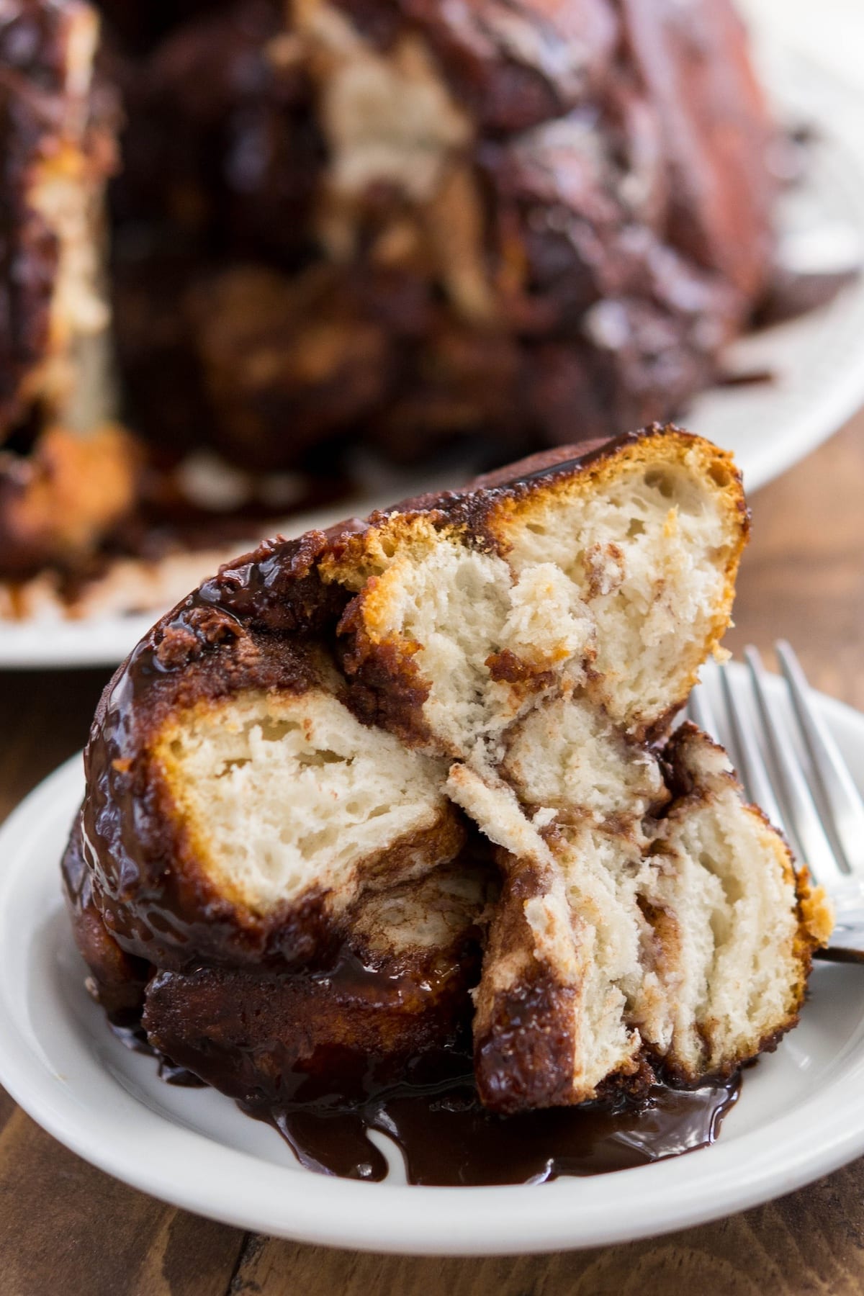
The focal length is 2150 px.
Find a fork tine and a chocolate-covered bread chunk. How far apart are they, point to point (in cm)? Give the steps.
Fork tine: pixel (793, 784), depth ≈ 36.7 cm
Chocolate-covered bread chunk: pixel (448, 748), depth ≈ 32.0 cm
Difference across the image ≈ 6.0 cm
Depth difference = 36.7 − 32.0 = 4.7 cm
Distance = √(difference across the image² + depth difference²) = √(6.0² + 4.7²) = 7.6 cm
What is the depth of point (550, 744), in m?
0.327
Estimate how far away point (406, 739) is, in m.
0.319
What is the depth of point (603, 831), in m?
0.326
